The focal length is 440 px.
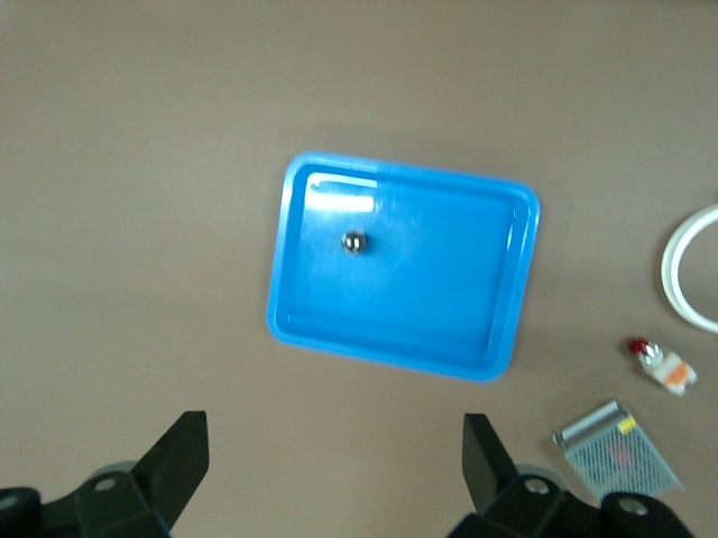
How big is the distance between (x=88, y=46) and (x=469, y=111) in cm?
55.4

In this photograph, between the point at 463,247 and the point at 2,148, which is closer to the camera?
the point at 463,247

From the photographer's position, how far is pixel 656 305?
572 mm

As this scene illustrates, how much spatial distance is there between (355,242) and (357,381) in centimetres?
20.9

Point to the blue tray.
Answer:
[438,291]

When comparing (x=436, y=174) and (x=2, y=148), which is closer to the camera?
(x=436, y=174)

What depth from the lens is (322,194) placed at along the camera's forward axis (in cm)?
60.6

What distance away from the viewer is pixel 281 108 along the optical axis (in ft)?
1.976

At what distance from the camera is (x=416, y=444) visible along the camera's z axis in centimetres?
62.9

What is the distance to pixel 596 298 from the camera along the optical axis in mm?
580

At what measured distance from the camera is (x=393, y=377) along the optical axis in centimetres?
62.3

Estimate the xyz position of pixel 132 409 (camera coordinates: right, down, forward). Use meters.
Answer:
(-0.359, 0.213, 0.675)

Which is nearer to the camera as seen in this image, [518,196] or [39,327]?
[518,196]

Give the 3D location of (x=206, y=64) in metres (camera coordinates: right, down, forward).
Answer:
(-0.219, -0.295, 0.608)

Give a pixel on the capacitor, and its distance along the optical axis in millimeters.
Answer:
(356, 241), 557 millimeters

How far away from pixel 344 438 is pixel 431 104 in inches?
19.23

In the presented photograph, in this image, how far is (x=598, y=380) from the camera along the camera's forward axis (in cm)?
59.1

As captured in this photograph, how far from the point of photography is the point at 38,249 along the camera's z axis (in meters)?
0.665

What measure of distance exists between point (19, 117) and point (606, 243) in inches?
33.95
